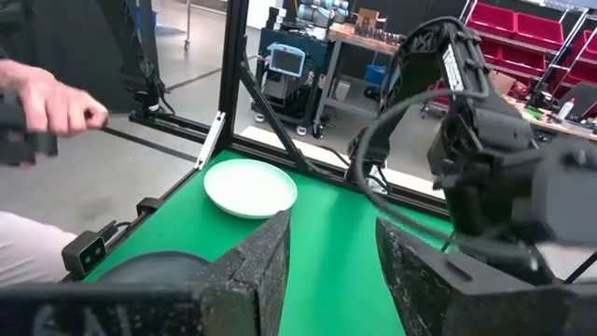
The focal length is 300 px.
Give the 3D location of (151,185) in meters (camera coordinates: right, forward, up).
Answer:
(-0.881, 1.792, -0.093)

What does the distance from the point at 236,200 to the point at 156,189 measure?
1.355 metres

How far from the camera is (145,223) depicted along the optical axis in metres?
0.510

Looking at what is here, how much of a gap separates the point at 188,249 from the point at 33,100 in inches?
11.33

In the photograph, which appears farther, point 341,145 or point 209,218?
point 341,145

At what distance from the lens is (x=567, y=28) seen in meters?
3.331

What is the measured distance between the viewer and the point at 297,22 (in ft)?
8.137

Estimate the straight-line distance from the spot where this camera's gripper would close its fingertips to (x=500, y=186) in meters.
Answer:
0.209

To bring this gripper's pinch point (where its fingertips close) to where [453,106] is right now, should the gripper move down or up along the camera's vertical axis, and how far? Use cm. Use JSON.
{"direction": "up", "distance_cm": 8.7}

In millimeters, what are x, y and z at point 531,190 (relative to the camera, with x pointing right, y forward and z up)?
(169, 218, -16)

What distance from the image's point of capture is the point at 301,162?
0.749 m

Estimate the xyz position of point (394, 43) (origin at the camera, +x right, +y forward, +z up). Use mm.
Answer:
(781, 2486, 1041)

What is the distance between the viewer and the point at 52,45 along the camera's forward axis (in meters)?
1.967

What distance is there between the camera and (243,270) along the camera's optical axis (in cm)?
6.5

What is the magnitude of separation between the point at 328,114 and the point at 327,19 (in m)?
0.918

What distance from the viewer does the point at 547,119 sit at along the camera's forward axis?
2.532 metres

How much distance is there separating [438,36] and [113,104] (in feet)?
8.536

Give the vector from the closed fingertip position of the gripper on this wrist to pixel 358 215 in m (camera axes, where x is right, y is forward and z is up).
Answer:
(0.119, 0.554, -0.081)

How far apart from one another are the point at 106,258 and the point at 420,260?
1.630 ft

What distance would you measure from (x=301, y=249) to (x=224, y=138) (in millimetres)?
368

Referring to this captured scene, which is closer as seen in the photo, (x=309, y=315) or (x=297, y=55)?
(x=309, y=315)

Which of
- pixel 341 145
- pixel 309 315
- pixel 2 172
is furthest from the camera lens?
pixel 341 145

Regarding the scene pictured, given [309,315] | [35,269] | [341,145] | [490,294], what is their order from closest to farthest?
[490,294], [309,315], [35,269], [341,145]

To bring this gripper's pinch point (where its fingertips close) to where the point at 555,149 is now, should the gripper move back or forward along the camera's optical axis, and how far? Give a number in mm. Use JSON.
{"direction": "forward", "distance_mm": 109}

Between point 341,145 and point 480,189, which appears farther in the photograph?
point 341,145

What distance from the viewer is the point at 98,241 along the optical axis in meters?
0.421

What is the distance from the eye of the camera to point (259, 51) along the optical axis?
8.398 ft
